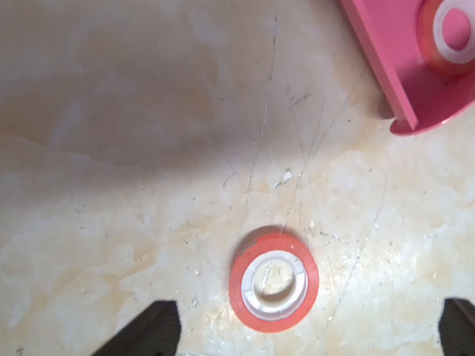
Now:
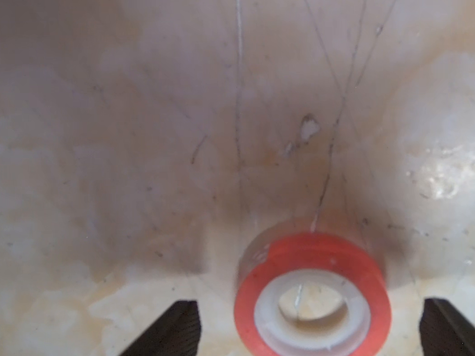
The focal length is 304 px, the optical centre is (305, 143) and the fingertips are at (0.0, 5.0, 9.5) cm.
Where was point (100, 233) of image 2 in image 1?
[152, 224]
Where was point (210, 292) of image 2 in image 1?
[212, 272]
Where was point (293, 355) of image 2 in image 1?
[259, 315]
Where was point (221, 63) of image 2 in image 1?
[251, 138]
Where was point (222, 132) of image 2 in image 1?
[243, 171]
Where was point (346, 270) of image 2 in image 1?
[298, 253]
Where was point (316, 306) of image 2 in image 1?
[275, 284]
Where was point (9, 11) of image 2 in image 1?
[149, 95]
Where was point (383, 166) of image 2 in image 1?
[320, 199]
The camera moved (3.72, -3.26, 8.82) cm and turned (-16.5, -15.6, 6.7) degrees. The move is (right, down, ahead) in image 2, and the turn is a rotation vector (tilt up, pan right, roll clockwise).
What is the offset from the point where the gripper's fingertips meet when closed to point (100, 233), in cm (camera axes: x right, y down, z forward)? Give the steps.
Same point in image 1: (152, 224)
Lens distortion: small
Without the rotation = (152, 224) rotated by (16.5, 15.6, -6.7) degrees = (253, 142)
Disparity in x = 253 - 100 = 153 px
Pixels from centre = 253 - 305 = -52 px
Depth = (focal length × move right - pixels from centre × move ahead) / disparity = (304 × 3.72 - (-52) × 8.82) / 153 = (1130.88 - (-458.64)) / 153 = 1589.52 / 153 = 10.4 cm
Right of the camera ≈ -7.0 cm
Down from the camera ≈ 2.9 cm
Offset = (right, down, depth) - fingertips = (-7.0, 2.9, 10.4) - (0.0, 5.0, 9.5) = (-7.0, -2.1, 0.9) cm
Is that point where the fingertips would close? no
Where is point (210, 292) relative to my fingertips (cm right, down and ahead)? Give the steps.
Same point in image 1: (212, 272)
Lens distortion: small
Without the rotation = (212, 272) rotated by (16.5, 15.6, -6.7) degrees = (310, 179)
Disparity in y = 179 - 292 = -113 px
Pixels from centre = 179 - 143 = 36 px
Depth = (focal length × move down - pixels from centre × move ahead) / disparity = (304 × (-3.26) - 36 × 8.82) / (-113) = (-991.04 - 317.52) / (-113) = -1308.56 / (-113) = 11.6 cm
Right of the camera ≈ -3.6 cm
Down from the camera ≈ 5.3 cm
Offset = (right, down, depth) - fingertips = (-3.6, 5.3, 11.6) - (0.0, 5.0, 9.5) = (-3.6, 0.3, 2.1) cm
Is that point where the fingertips would close? no
